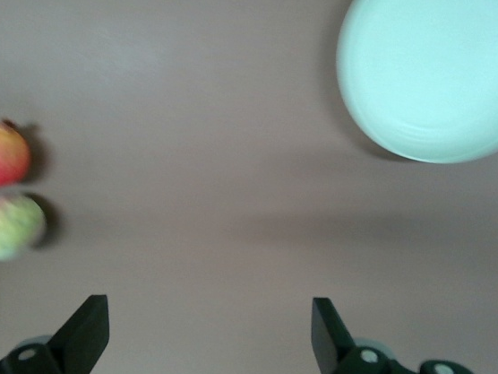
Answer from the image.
Placing a thin print of this photo face down on a lightbox and looking down through the paper, which side would the mint green plate at (429, 43) appear on: left or right?
left
The mint green plate at (429, 43) sits toward which compass direction, west or east, if this photo was taken with the camera level and looking north?
east
